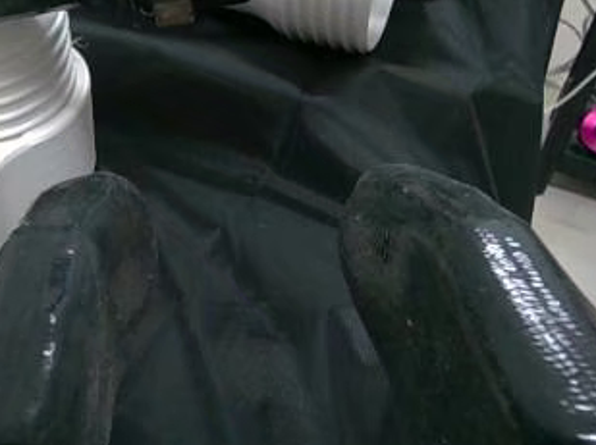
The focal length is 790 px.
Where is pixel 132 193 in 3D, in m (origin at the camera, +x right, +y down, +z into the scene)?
(-0.020, -0.003, 0.093)

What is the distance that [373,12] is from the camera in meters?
0.275

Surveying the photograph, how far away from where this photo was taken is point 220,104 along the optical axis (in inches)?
11.09

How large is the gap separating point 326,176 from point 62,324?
8.48 inches

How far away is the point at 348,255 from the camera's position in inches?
4.04

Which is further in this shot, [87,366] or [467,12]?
[467,12]

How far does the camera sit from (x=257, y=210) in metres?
0.265

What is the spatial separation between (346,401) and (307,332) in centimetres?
2.3

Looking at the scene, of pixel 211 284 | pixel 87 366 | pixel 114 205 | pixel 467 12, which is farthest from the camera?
pixel 467 12

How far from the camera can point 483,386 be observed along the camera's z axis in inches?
2.62

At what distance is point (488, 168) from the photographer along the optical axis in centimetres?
29.9

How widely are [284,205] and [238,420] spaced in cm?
7.8

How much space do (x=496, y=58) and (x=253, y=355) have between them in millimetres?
160

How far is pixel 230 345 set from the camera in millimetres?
233

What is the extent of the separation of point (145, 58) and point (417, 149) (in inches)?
4.07

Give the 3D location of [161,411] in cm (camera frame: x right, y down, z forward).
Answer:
(-3.8, 5.2, 21.9)

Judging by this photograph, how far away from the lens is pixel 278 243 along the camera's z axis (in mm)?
258

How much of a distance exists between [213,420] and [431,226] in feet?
0.505

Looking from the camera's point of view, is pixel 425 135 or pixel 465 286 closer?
pixel 465 286

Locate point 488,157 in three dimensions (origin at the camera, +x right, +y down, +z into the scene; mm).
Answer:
(69, -25, 301)

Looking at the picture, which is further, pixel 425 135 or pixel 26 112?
pixel 425 135

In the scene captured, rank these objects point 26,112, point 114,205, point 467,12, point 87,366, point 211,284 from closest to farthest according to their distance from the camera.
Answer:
point 87,366
point 114,205
point 26,112
point 211,284
point 467,12

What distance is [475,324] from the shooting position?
6.9 cm
